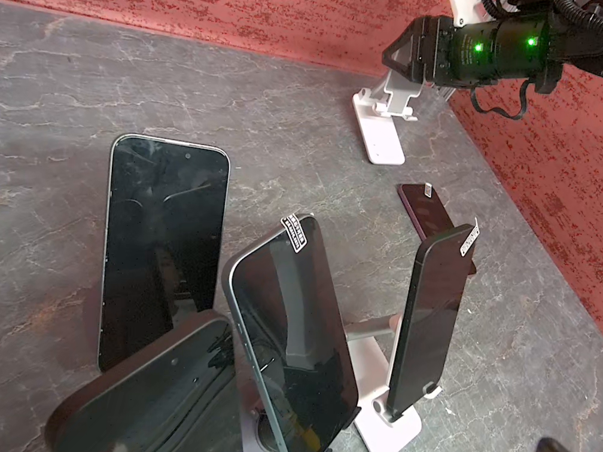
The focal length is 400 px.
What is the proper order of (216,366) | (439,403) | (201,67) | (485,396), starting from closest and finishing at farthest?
(216,366) → (439,403) → (485,396) → (201,67)

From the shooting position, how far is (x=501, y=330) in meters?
0.51

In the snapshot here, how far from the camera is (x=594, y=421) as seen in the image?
485 millimetres

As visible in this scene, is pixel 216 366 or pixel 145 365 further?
pixel 216 366

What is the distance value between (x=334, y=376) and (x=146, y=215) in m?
0.15

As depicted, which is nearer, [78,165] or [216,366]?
[216,366]

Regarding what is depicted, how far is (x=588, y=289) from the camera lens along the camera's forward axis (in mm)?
676

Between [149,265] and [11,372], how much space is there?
0.12m

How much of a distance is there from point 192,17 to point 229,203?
0.971 feet

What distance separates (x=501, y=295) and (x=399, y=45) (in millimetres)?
345

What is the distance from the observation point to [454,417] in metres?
0.40

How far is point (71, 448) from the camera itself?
133mm

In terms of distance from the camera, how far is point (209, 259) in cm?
28.4

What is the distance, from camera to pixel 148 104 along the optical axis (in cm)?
46.7

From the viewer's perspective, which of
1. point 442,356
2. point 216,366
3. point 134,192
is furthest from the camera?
point 442,356

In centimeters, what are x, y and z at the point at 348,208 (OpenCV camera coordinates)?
(6.2, -2.0, 51.3)

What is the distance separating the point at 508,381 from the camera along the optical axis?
0.46 meters

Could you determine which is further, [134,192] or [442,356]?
[442,356]

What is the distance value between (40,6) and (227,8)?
222 millimetres

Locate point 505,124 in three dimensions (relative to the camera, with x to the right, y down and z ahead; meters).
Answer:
(0.413, -0.190, 0.785)

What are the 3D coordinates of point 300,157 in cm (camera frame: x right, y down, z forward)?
(0.0, -8.2, 52.9)

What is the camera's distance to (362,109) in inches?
23.76

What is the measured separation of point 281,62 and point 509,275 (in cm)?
46.3
